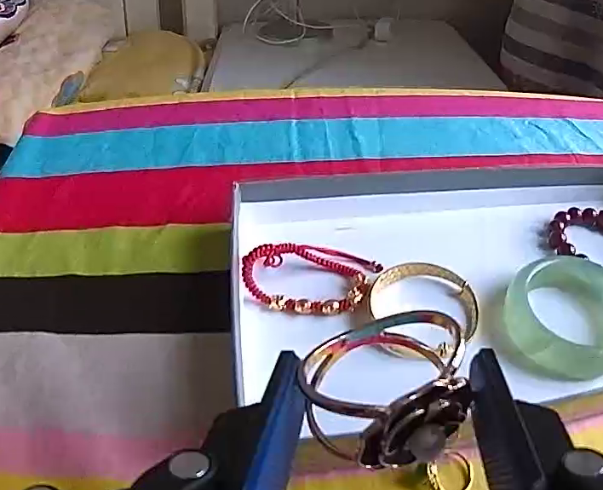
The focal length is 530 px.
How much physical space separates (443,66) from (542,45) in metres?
0.189

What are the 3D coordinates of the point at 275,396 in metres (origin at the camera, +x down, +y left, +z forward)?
(0.029, 0.006, 0.099)

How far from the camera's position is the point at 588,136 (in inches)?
16.53

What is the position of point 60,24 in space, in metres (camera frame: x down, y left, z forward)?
(-0.422, 0.490, 0.894)

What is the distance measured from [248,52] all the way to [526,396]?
86.6 centimetres

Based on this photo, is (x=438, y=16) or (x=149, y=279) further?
(x=438, y=16)

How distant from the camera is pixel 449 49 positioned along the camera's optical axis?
969 millimetres

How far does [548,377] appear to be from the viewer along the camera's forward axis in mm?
234

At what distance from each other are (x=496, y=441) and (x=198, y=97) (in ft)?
1.451

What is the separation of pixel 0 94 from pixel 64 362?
2.160 feet

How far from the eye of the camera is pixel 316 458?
7.81 inches

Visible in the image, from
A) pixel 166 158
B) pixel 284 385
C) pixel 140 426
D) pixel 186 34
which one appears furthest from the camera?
pixel 186 34

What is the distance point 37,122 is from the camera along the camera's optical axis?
445mm

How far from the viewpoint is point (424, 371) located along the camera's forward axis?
0.793ft

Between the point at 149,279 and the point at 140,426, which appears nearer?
the point at 140,426

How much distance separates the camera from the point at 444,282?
0.283m

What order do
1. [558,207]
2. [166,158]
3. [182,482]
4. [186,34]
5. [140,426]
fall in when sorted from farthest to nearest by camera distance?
[186,34], [166,158], [558,207], [140,426], [182,482]

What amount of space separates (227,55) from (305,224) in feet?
2.360

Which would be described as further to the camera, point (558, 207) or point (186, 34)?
point (186, 34)

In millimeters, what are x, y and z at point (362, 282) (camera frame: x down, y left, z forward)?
(20, -32, 274)

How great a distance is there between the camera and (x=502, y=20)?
3.634 feet

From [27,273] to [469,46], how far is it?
0.966 metres

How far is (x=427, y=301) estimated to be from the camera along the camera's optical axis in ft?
0.902
